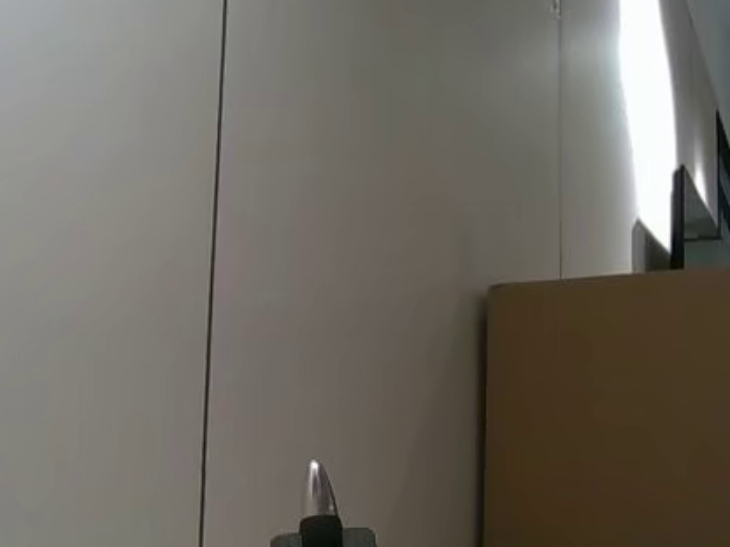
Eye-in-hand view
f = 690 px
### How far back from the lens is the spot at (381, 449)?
79.7cm

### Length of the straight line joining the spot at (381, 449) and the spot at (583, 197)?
94.5cm

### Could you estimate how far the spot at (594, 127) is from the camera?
163.8cm

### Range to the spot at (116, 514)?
47.2cm

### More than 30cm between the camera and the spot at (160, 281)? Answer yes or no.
yes

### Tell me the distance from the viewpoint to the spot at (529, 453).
97.3cm

